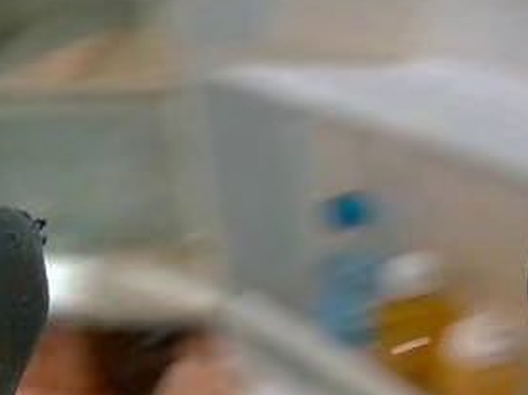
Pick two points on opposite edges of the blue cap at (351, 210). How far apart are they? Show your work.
Physical size ≈ 3.7 cm
Edges: (324, 210), (372, 210)
Size in pixels = 372 − 324 = 48 px
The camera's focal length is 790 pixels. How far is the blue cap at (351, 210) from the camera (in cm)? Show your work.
Depth = focal length × physical size / size in pixels = 790 × 3.7 / 48 = 60.9 cm
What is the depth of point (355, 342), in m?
0.62
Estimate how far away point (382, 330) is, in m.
0.58
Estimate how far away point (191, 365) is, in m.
0.90
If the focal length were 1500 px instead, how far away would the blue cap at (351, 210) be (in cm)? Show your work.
Depth = focal length × physical size / size in pixels = 1500 × 3.7 / 48 = 115.6 cm
